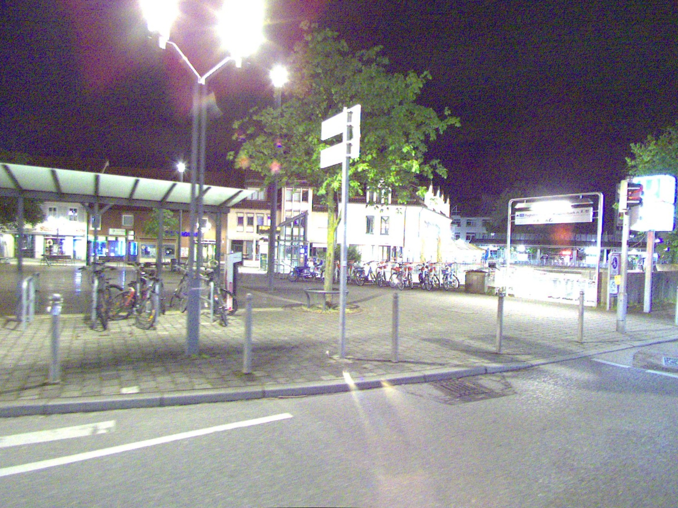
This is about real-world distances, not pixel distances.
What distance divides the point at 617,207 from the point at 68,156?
54.8m

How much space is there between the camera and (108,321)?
7.42m

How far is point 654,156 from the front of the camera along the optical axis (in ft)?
49.4

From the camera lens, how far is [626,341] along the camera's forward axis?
780 centimetres

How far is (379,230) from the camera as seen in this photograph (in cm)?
4752

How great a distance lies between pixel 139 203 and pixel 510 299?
11.3 metres

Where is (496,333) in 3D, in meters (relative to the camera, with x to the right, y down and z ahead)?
(2.94, 1.44, 7.99)

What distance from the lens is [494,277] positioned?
16177 millimetres

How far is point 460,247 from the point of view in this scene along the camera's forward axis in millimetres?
47431

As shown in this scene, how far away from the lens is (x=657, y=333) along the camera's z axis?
8656 mm

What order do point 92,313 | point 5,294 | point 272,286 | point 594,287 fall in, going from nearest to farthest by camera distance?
point 92,313, point 5,294, point 594,287, point 272,286

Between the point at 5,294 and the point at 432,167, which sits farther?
the point at 5,294

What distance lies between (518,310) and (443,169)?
4390 millimetres

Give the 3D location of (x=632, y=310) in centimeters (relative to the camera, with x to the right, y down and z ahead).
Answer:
(822, 153, 1217)

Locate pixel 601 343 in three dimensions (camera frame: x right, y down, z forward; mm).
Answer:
(4514, 1488, 7447)

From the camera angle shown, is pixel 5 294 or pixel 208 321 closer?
pixel 208 321

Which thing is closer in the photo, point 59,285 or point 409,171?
point 409,171

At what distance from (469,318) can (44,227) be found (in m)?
48.6

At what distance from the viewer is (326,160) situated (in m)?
6.17

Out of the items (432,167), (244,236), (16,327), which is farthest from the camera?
(244,236)

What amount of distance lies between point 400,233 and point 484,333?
1593 inches

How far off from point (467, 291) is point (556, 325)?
23.5ft

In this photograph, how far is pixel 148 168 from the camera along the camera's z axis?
4874 cm
